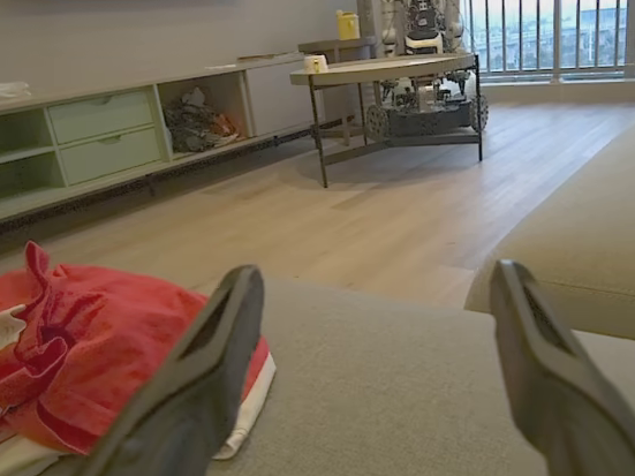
From the camera, how far is point (456, 409)? about 0.38 meters
If you stretched a string from point (329, 262) straight to the low cabinet at (32, 151), how long would it be? about 1.10 meters
If I'm looking through this camera, how far away is the low cabinet at (32, 151)? about 1.94 meters
the depth at point (287, 469)? about 0.35 meters
How far does point (417, 140) lie from the point of view of this shot? about 2.43 meters
Estimate depth: point (292, 115). about 2.65 meters
How far is point (521, 165) to point (300, 68)? about 1.15 meters
